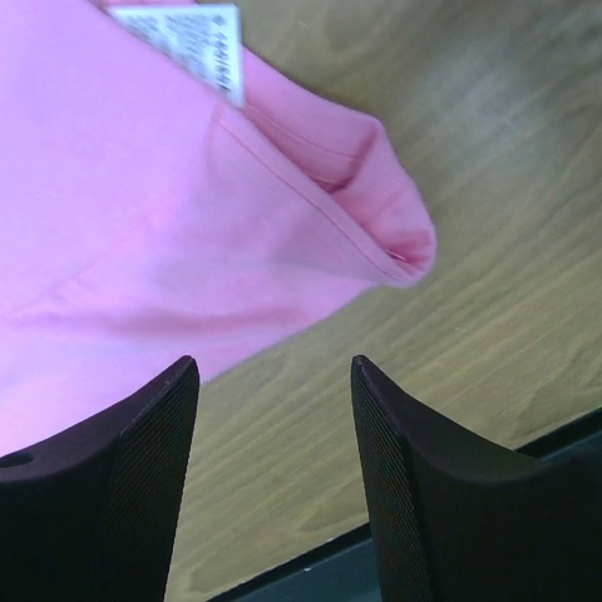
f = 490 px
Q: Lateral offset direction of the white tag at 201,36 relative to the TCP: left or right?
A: left
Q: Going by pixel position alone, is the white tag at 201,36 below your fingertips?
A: no
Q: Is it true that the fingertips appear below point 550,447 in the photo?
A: no
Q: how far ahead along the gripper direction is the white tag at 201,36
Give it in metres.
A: 0.086
